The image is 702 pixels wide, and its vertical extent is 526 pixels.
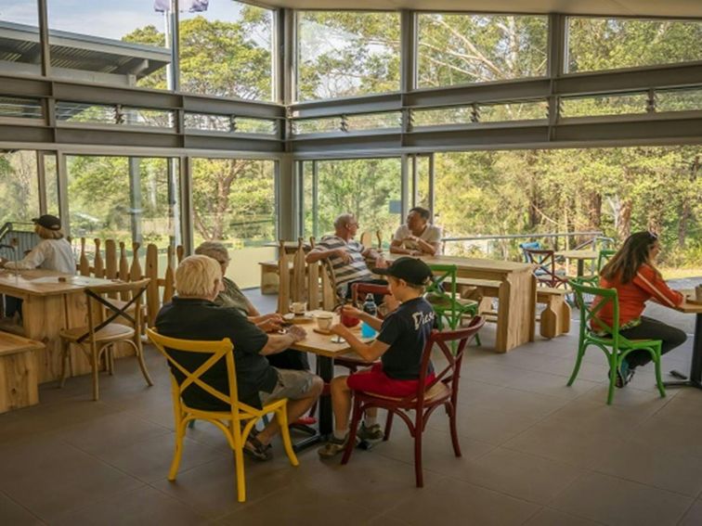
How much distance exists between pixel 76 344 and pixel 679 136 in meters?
5.94

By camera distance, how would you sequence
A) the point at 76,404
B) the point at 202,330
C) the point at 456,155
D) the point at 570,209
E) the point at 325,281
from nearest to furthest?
the point at 202,330 → the point at 76,404 → the point at 325,281 → the point at 456,155 → the point at 570,209

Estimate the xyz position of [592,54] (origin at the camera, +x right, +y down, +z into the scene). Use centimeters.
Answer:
(264, -228, 700)

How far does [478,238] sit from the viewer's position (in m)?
8.84

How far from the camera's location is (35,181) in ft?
23.9

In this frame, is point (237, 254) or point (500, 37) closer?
point (500, 37)

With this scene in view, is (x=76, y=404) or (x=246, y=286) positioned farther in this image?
(x=246, y=286)

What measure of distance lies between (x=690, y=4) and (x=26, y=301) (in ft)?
20.5

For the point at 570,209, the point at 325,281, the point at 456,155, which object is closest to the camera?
the point at 325,281

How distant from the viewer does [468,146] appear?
7.88 m

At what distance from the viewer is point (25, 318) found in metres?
4.95

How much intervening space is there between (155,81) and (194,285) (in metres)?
6.11

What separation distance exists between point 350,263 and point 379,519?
3.04 meters

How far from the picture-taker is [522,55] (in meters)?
7.48

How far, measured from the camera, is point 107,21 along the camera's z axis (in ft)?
25.7

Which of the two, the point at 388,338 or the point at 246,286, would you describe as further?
the point at 246,286

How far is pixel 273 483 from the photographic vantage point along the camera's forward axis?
129 inches

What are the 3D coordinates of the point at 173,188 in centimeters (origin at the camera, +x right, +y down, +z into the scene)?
(-244, -102, 877)

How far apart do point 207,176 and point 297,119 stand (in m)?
1.72

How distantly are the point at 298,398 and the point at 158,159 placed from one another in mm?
5966

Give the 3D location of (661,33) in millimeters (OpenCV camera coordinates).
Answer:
(3171, -2341, 6539)

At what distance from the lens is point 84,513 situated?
9.82 ft

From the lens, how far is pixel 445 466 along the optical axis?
3490mm
